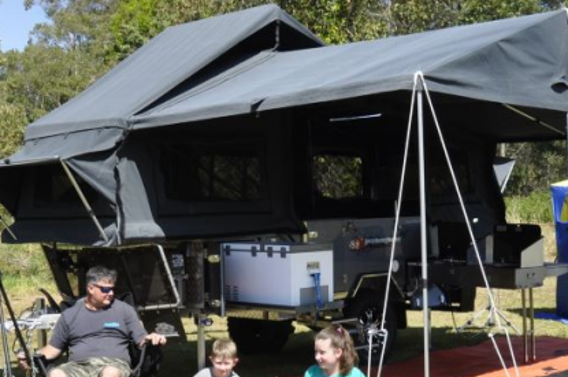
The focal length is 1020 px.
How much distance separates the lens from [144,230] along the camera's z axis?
769cm

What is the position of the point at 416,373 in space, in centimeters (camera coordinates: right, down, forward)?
(105, 147, 805)

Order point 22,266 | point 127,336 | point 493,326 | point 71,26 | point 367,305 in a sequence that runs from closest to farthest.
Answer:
1. point 127,336
2. point 367,305
3. point 493,326
4. point 22,266
5. point 71,26

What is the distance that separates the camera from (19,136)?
48.9 feet

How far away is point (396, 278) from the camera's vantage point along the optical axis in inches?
324

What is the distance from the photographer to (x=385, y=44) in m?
7.71

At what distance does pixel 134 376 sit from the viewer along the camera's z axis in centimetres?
614

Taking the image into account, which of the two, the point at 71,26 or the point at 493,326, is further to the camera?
the point at 71,26

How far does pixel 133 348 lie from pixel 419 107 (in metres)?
2.23

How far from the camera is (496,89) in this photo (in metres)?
6.33

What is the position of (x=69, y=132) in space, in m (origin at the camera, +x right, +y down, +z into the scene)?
(-1.74, -0.45, 8.22)

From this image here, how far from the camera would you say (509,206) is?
2160 cm

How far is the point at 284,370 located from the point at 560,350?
2.52 metres

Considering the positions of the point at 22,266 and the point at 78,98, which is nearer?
the point at 78,98

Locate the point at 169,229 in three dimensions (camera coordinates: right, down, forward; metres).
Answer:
(-0.90, 0.32, 7.88)

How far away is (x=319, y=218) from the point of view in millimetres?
8315

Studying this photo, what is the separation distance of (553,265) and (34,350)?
13.4ft

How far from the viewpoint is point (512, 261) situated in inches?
340

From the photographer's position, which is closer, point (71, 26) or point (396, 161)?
point (396, 161)

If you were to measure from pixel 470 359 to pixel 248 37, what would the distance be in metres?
3.36

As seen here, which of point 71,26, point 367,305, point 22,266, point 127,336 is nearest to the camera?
point 127,336

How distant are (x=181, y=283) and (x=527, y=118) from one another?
3400 mm

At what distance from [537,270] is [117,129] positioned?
333 cm
